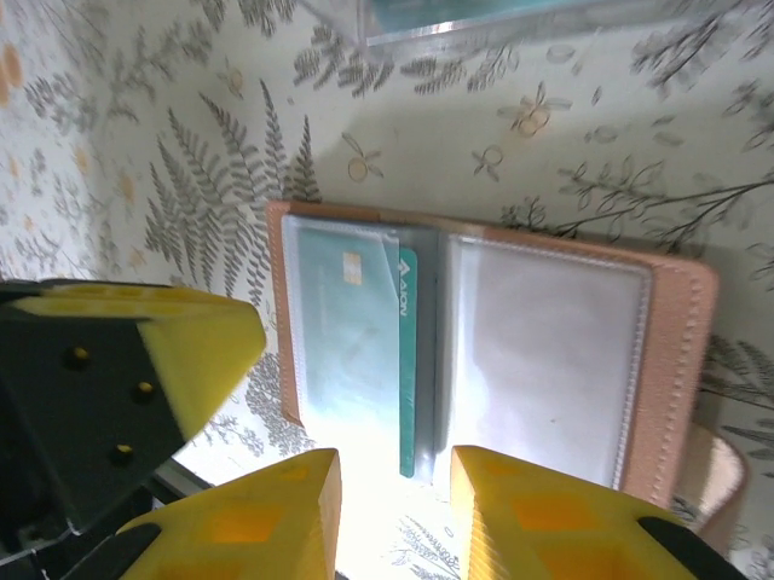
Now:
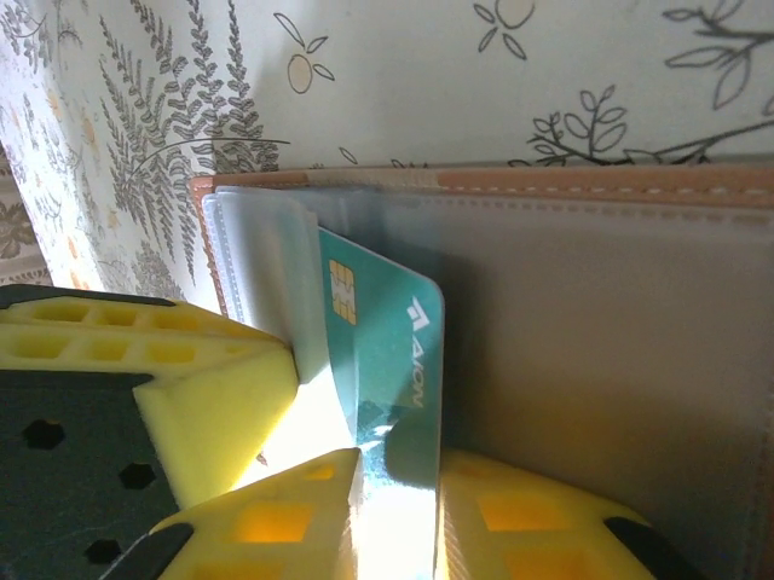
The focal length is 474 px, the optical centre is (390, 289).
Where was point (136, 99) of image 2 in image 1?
[194, 168]
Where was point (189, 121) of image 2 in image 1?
[251, 188]
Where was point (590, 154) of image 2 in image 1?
[529, 225]
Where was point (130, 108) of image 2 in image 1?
[185, 173]
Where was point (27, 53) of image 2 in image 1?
[56, 118]
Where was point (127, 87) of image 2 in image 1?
[186, 159]
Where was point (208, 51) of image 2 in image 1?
[280, 146]
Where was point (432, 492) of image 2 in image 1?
moved
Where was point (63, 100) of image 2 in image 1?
[97, 160]
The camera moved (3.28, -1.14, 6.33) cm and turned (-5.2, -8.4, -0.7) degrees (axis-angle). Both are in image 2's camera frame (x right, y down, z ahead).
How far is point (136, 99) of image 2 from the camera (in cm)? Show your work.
Match in image 1: (194, 168)
Lens distortion: small
Without the rotation = (194, 168) rotated by (5.2, 8.4, 0.7) degrees = (269, 126)
Disparity in x = 269 - 136 = 133 px
Pixels from centre = 269 - 390 = -121 px
Depth = (focal length * move right - pixels from centre * move ahead) / disparity = (474 * 3.28 - (-121) * 6.33) / 133 = (1554.72 - (-765.93)) / 133 = 2320.65 / 133 = 17.4 cm
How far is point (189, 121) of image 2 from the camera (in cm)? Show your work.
Match in image 1: (251, 188)
Lens distortion: small
Without the rotation = (251, 188) rotated by (5.2, 8.4, 0.7) degrees = (323, 145)
Disparity in x = 323 - 189 = 134 px
Pixels from centre = 323 - 390 = -67 px
Depth = (focal length * move right - pixels from centre * move ahead) / disparity = (474 * 3.28 - (-67) * 6.33) / 134 = (1554.72 - (-424.11)) / 134 = 1978.83 / 134 = 14.8 cm
